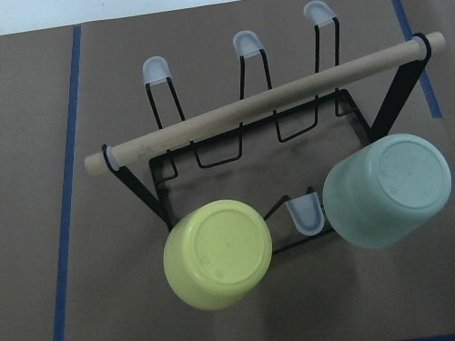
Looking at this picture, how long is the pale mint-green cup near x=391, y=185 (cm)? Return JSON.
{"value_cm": 9.7}
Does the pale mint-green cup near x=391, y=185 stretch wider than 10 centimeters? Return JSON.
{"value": false}
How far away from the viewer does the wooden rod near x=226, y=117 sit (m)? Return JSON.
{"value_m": 0.278}
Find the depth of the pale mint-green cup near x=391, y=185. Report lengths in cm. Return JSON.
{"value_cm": 27.5}
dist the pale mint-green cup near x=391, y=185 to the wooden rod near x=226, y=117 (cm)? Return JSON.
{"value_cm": 11.6}
